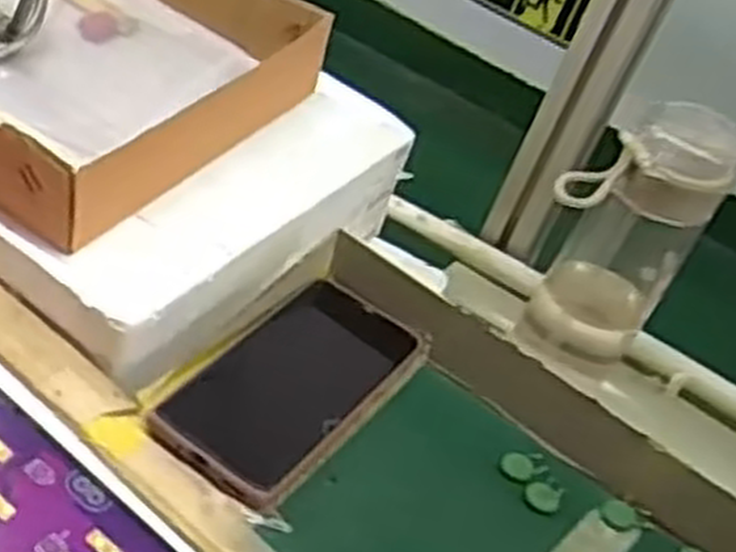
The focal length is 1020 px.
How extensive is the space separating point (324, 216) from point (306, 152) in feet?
0.153

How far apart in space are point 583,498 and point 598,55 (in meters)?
0.357

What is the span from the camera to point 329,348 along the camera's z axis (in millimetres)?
858

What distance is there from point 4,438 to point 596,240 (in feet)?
1.435

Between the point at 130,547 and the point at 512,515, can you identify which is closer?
the point at 130,547

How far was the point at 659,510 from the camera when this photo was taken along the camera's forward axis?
581 millimetres

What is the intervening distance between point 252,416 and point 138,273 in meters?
0.353

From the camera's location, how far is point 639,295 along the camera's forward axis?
786 mm

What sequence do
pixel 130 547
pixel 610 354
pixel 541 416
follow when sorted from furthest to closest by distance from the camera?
1. pixel 610 354
2. pixel 541 416
3. pixel 130 547

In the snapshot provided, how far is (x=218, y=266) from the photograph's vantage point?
567mm

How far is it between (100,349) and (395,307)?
0.183m

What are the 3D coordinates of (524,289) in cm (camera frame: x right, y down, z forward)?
(11.4, 1.2, 82.2)

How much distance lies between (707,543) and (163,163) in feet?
1.176

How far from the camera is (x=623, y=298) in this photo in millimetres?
788

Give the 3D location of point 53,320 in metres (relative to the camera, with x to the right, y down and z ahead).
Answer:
(-0.174, 0.024, 0.545)

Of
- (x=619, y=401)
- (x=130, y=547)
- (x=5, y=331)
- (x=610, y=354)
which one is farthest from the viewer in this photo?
(x=619, y=401)

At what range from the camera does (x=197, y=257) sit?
0.571 meters

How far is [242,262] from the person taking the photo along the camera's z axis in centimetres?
59.0

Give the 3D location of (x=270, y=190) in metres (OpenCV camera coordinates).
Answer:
(-0.062, -0.052, 0.637)

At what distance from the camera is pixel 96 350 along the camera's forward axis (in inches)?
20.95

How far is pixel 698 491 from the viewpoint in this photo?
1.822 ft

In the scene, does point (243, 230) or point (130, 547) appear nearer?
point (130, 547)
